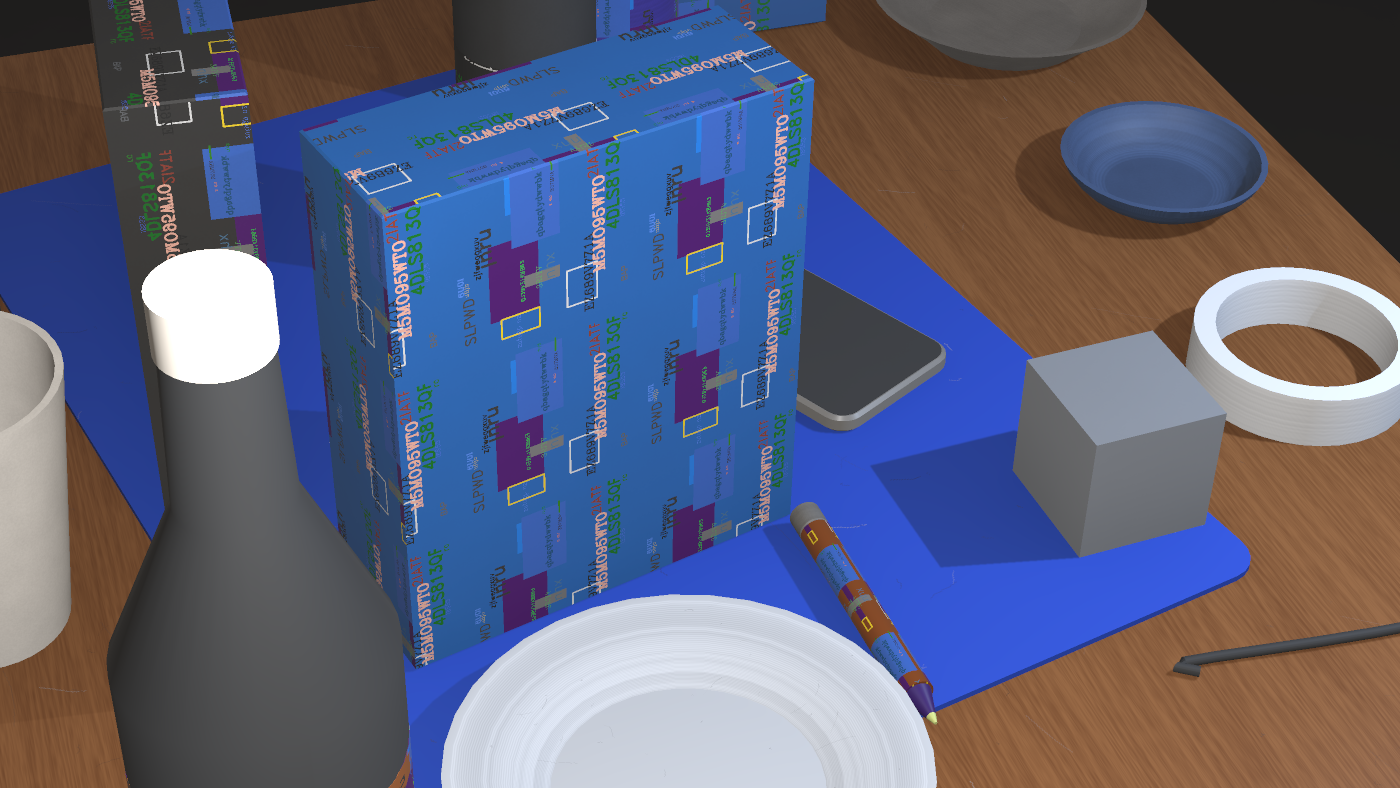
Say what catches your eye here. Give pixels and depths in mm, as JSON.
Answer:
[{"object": "bottle", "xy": [247, 574], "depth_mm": 587}]

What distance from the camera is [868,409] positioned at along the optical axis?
3.262ft

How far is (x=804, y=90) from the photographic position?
32.63 inches

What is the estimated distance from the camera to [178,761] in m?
0.605

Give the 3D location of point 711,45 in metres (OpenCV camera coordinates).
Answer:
(0.004, -0.122, 0.844)

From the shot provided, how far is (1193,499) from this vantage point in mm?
940

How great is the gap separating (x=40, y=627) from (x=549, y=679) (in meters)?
0.189

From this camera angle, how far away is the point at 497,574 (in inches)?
34.48

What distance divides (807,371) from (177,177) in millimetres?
295

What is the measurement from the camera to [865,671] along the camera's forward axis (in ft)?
2.830

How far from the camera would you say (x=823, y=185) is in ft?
3.736

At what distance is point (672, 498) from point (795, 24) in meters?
0.424

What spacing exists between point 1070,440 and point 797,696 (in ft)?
0.497

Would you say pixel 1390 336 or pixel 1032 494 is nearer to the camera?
pixel 1032 494

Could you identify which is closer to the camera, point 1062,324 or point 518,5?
point 518,5

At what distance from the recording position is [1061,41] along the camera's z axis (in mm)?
1247

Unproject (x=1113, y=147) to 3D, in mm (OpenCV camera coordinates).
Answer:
(199, -119, 1161)

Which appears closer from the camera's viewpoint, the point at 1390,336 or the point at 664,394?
the point at 664,394
